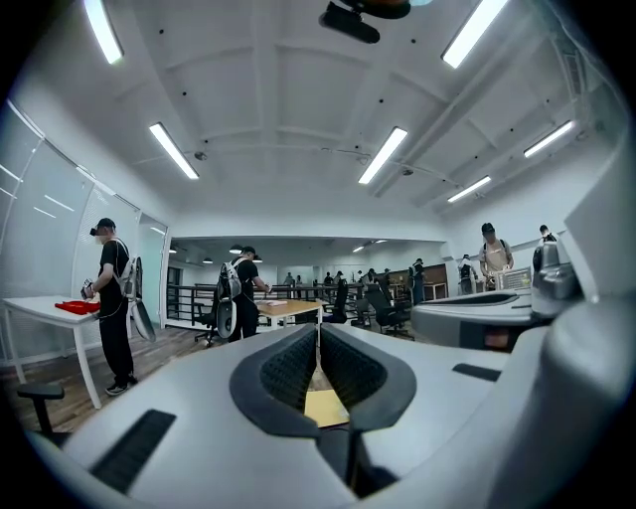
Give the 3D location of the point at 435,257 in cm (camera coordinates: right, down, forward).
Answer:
(489.8, 22.5, 527.6)

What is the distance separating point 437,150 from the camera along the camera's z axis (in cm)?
251.4

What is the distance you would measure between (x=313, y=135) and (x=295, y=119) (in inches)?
19.48

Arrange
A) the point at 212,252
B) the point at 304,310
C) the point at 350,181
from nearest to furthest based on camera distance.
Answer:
the point at 304,310, the point at 350,181, the point at 212,252

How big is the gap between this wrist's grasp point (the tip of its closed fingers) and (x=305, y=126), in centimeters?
339.0

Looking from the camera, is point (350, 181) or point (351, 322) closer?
point (351, 322)

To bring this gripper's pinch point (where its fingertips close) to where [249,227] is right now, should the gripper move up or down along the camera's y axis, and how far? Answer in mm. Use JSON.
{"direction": "up", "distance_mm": 667}

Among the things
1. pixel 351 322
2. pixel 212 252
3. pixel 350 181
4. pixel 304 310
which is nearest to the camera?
pixel 304 310

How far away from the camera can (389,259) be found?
5791mm

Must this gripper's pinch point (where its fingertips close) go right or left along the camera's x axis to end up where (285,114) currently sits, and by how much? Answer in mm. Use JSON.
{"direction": "left", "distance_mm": 572}

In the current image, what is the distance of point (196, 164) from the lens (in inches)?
104.01

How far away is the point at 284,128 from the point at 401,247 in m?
5.942

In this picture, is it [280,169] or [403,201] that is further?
[403,201]

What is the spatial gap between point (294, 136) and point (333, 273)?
4339mm

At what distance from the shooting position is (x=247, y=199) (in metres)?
3.551

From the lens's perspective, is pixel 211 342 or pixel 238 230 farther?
pixel 238 230

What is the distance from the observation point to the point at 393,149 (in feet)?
5.996

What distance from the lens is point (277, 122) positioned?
7.412ft

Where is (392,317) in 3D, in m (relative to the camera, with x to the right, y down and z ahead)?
(1.318, 1.145, 2.367)

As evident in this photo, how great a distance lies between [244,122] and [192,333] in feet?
14.437

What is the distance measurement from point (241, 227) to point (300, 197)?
1670mm

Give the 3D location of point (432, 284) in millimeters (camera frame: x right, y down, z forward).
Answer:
(4489, 1254, 4940)

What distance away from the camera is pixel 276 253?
5230mm

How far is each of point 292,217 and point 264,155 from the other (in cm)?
160.0

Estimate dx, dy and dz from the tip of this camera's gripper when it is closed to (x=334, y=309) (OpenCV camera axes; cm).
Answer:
(33.6, 107.2, 273.4)

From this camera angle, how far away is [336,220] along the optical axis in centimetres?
387.5

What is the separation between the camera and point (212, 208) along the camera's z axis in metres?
3.337
